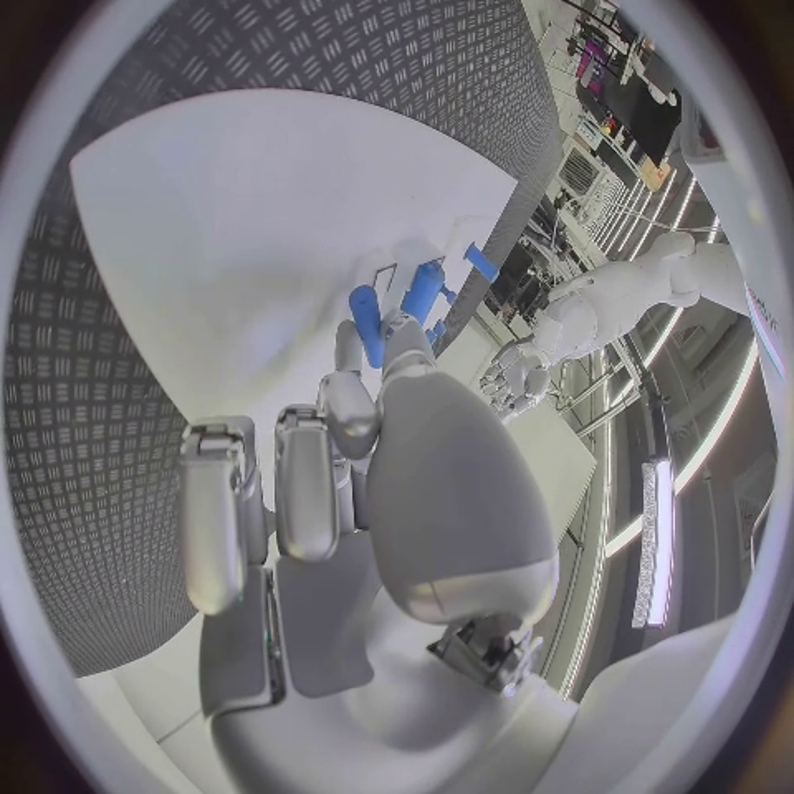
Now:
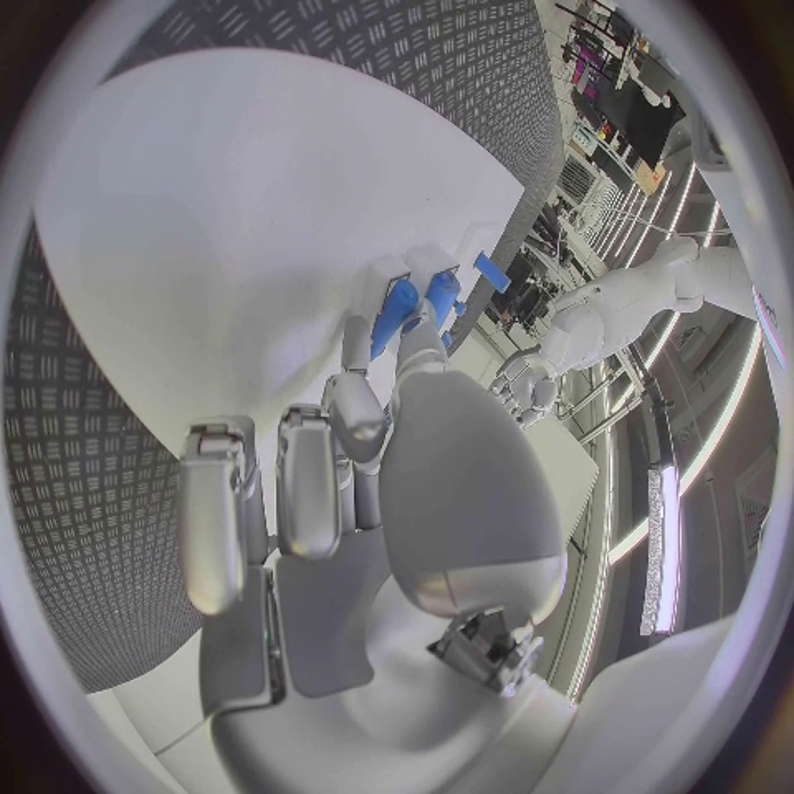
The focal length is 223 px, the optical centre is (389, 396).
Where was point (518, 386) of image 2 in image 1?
[512, 374]
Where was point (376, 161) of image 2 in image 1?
[361, 169]
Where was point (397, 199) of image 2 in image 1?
[382, 200]
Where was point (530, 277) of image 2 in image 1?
[530, 268]
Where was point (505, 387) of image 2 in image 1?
[499, 376]
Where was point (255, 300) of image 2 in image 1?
[259, 290]
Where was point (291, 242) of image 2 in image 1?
[289, 242]
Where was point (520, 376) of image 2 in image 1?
[513, 364]
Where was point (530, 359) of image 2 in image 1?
[523, 348]
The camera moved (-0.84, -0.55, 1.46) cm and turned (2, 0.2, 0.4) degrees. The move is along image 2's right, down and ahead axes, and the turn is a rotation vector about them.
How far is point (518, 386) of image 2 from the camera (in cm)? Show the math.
Same point in image 1: (512, 374)
Lens distortion: too large to triangulate
Estimated depth ~ 37.3 cm
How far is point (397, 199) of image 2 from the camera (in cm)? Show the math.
Same point in image 1: (382, 200)
Lens distortion: too large to triangulate
Estimated depth ~ 9.0 cm
